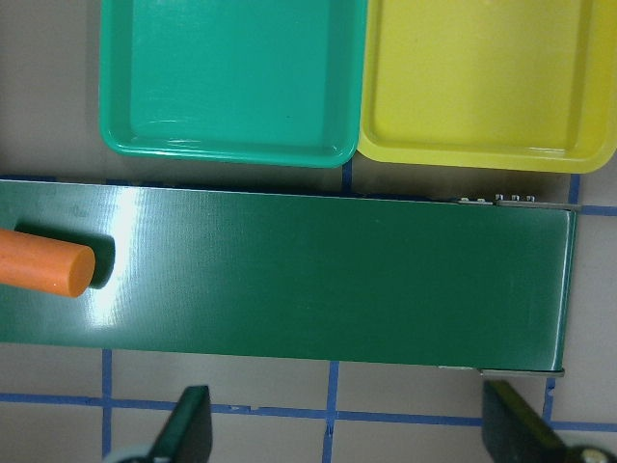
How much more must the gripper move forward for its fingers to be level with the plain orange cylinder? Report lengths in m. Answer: 0.217 metres.
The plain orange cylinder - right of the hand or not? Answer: No.
